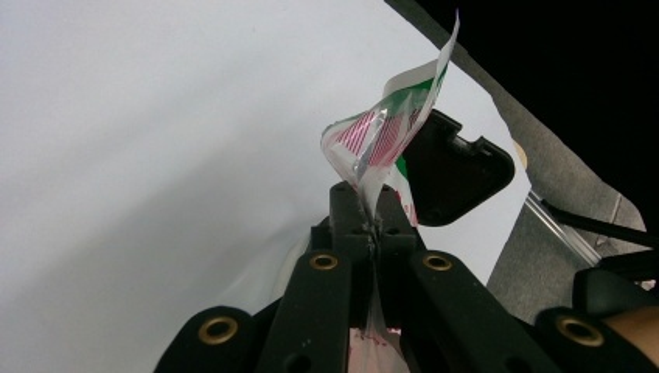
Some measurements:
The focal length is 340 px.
is the spot at (17, 244) closer than 9 cm to the camera
Answer yes or no.
no
how far away is the spot at (66, 153) from the camera in this shot
(in cm) Digits only.
24.7
So how far away from us is the spot at (238, 275) in this picture? (in cm) Digits only.
25.8
Estimate, in the real 3D scene, the distance from the spot at (577, 167) to the spot at (257, 191). (in cm) Digits only.
160.4
For this image, is the camera closer to the spot at (496, 76) or not, when compared with the spot at (257, 191)? Answer yes or no.
no
How far off is the spot at (549, 275) from whoever took this picture? (in cm) Digits only.
118.8
the depth at the spot at (577, 167)? (in cm) Digits only.
143.1
